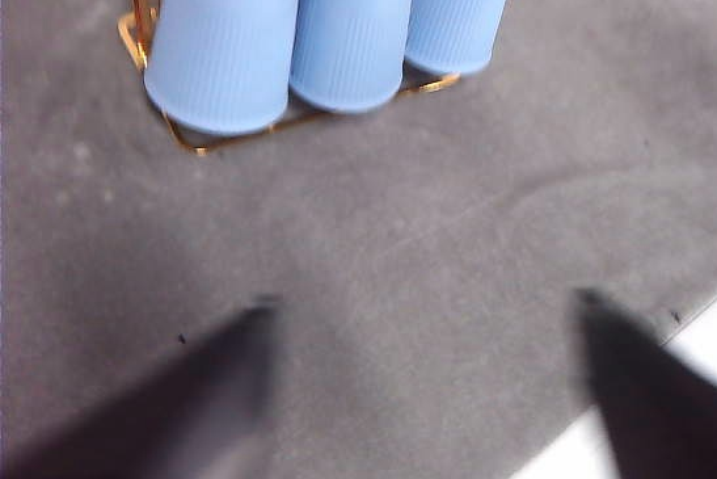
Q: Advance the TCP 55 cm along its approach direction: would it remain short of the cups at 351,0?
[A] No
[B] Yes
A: A
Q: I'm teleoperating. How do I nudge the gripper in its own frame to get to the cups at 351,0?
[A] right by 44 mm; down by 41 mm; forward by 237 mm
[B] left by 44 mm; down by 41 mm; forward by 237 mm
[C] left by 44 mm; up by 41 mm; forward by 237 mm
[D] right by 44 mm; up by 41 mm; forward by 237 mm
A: C
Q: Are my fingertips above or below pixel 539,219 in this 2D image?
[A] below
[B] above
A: A
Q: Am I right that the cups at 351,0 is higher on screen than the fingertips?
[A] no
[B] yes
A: B
